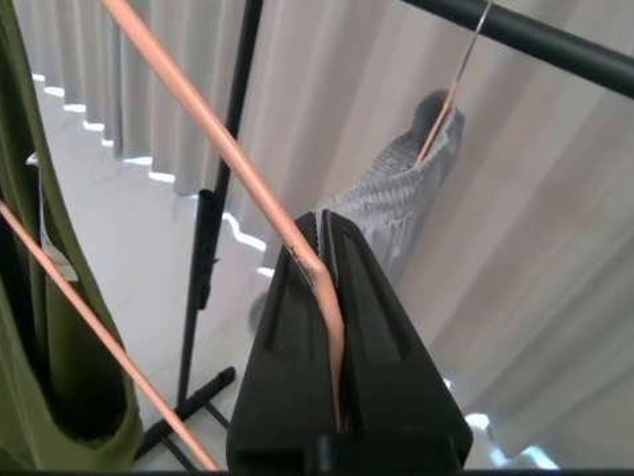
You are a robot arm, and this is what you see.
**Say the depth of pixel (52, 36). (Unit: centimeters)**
190.4 centimeters

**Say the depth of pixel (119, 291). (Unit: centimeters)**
136.3 centimeters

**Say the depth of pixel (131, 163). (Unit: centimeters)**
188.6 centimeters

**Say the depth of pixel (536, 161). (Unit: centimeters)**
94.6 centimeters

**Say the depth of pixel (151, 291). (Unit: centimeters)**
140.5 centimeters

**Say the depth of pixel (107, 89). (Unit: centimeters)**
178.2 centimeters

